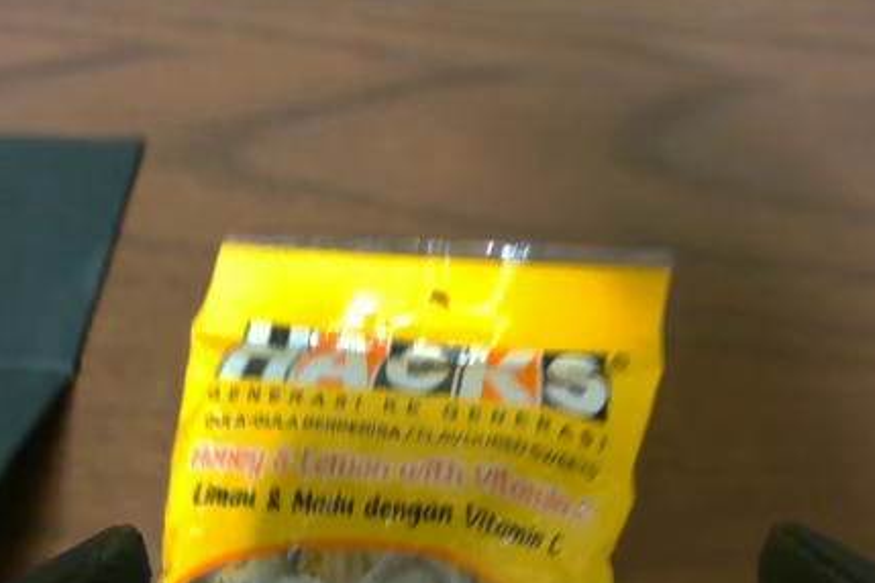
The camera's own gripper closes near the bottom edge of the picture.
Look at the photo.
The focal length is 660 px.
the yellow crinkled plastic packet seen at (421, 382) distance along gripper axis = 0.06 metres
